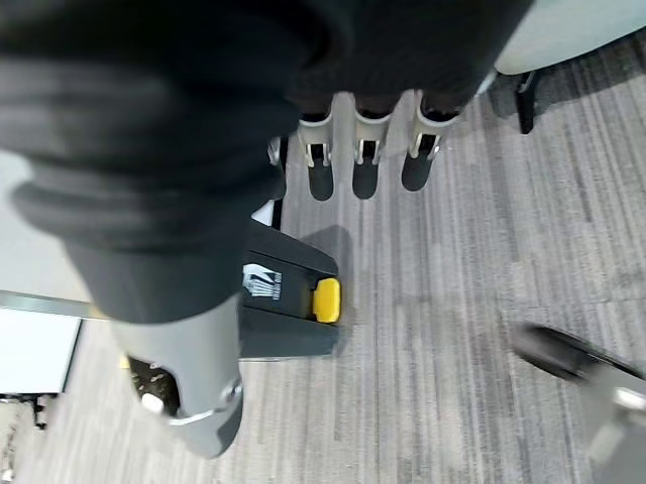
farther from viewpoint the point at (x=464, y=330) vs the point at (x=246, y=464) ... The point at (x=246, y=464).
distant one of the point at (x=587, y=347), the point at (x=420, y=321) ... The point at (x=420, y=321).
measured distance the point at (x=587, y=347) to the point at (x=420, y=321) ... 29 centimetres.
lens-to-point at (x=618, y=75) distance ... 59 centimetres.
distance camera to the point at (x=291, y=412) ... 88 centimetres.
